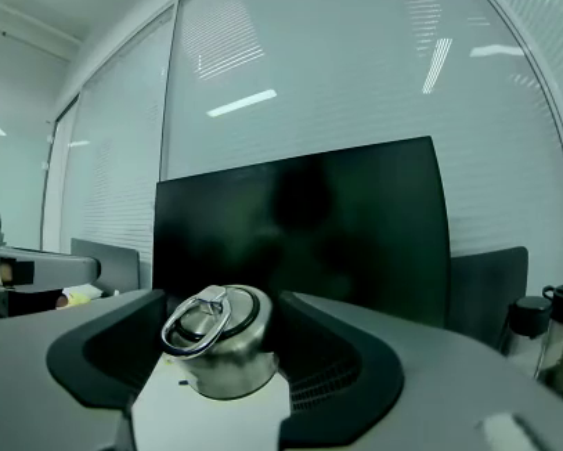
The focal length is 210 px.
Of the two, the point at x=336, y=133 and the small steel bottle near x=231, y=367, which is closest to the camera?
It's the small steel bottle near x=231, y=367.
